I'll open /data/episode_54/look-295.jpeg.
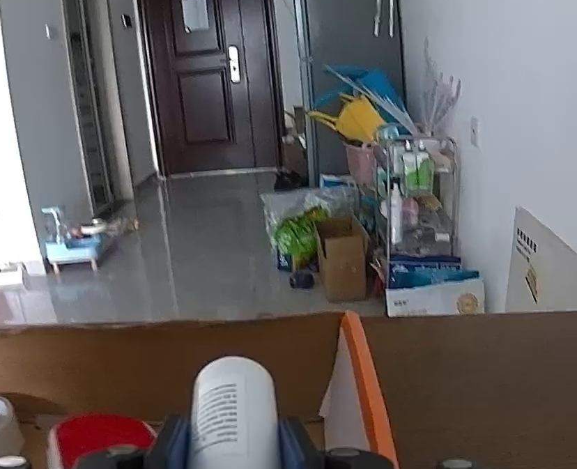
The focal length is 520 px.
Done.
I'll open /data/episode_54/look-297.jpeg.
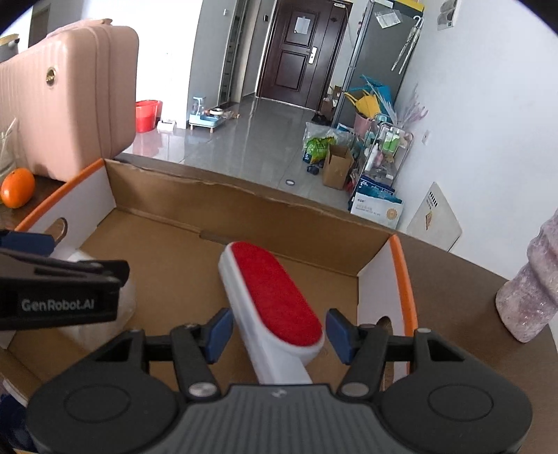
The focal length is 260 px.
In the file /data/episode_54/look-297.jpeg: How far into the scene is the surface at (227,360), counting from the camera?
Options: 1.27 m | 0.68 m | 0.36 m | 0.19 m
0.19 m
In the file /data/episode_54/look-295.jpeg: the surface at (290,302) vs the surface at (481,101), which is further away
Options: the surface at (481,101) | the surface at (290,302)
the surface at (290,302)
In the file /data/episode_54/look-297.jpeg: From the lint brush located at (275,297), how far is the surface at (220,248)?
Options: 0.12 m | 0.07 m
0.12 m
